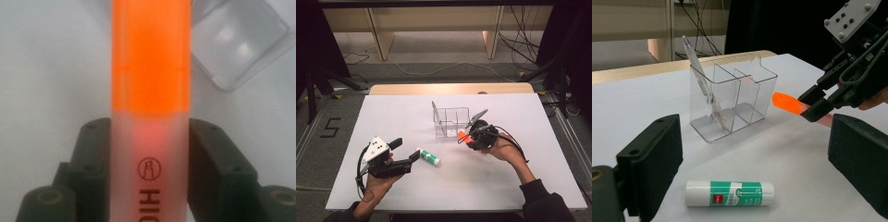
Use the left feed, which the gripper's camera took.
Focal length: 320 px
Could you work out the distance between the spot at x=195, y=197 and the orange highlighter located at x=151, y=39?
They're about 4.1 centimetres apart.
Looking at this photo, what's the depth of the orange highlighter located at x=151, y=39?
I'd say 7.7 centimetres.
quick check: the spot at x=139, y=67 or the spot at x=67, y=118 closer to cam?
The spot at x=139, y=67, it seems.
